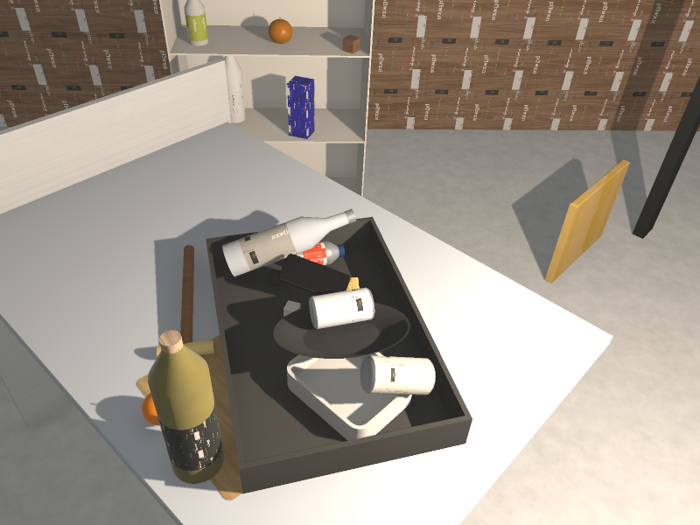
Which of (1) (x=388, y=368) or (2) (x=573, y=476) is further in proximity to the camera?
(2) (x=573, y=476)

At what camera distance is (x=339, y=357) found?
107.3 centimetres

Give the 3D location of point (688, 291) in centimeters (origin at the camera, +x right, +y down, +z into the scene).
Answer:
(143.3, 12.4, 258.2)

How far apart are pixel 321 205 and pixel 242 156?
0.342 m

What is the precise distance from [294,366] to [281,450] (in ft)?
0.542

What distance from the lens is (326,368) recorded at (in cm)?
121.0

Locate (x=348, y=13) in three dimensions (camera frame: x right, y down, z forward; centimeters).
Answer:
(-0.5, -87.2, 213.6)

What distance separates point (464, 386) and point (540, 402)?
0.147 meters

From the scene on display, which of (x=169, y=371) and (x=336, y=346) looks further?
(x=336, y=346)

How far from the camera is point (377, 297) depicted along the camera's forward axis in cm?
137.6

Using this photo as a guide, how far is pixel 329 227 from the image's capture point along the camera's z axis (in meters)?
1.369

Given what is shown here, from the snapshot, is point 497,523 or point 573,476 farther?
point 573,476

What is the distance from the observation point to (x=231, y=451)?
1068 mm

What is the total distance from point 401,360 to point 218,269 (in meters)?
0.552

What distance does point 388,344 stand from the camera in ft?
3.663

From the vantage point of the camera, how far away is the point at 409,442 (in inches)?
41.12

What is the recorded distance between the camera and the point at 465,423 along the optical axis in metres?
1.051
